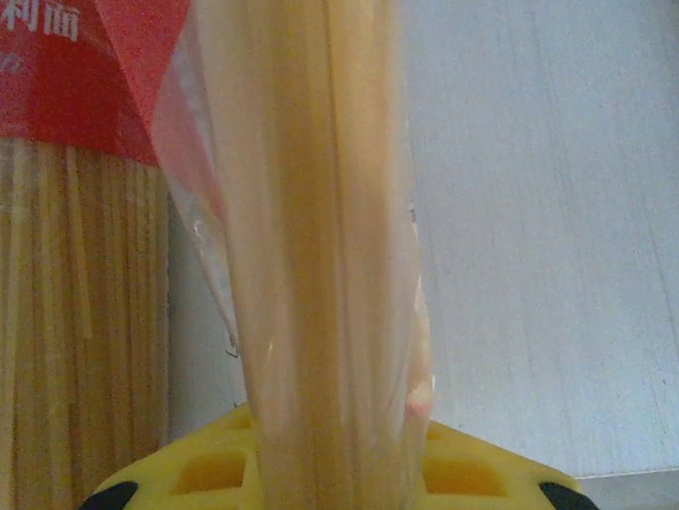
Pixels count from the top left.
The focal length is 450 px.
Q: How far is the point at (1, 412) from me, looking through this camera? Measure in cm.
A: Roughly 9.4cm
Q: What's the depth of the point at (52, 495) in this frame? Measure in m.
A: Roughly 0.092m
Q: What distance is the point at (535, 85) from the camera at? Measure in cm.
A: Roughly 14.5cm
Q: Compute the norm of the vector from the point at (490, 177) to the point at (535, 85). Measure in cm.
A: Roughly 3.5cm
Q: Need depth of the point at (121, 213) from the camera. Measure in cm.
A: Roughly 11.5cm
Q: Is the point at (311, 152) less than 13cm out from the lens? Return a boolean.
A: True
